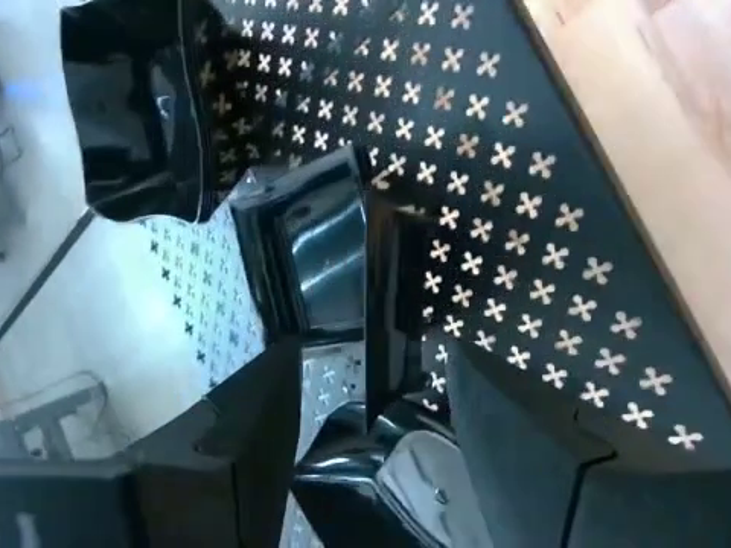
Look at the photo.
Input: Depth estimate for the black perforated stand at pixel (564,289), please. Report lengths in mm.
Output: Looks like 139 mm.
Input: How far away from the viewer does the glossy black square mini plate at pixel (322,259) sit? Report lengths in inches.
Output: I'd estimate 7.0 in.
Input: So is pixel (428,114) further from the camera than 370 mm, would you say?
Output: no
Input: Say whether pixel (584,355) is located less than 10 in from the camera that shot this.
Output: yes
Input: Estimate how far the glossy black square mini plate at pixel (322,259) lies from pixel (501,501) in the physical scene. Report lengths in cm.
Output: 11.1 cm or so.
